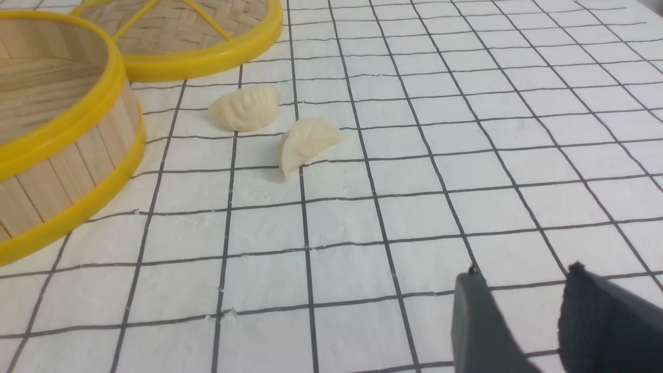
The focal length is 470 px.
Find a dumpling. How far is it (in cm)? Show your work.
Position in the image: (245, 109)
Edge pixels: (211, 117), (278, 102)
Size in the image = √((278 − 211)² + (117 − 102)²) = 69 px
Real size ≈ 5.3 cm
Depth = focal length × real size ÷ size in the image = 470 × 5.3 ÷ 69 = 36.1 cm
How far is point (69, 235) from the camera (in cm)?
28.8
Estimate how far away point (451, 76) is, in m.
0.42
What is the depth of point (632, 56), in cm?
44.6
